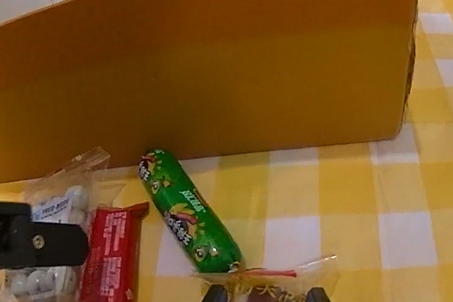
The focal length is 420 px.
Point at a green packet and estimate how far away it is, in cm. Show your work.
Location: (188, 216)
Edge pixels: (168, 227), (206, 202)
Size in pixels = sqrt((206 - 168)^2 + (227 - 202)^2) = 45 px
Real size ≈ 2.2 cm
Depth = focal length * real size / size in pixels = 420 * 2.2 / 45 = 20.5 cm
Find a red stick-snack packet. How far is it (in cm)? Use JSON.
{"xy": [107, 300], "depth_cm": 18.6}
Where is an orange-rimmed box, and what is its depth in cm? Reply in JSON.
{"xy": [254, 31], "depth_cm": 17.2}
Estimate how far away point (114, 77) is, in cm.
18.9
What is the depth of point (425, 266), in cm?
18.7
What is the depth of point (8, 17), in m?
0.287
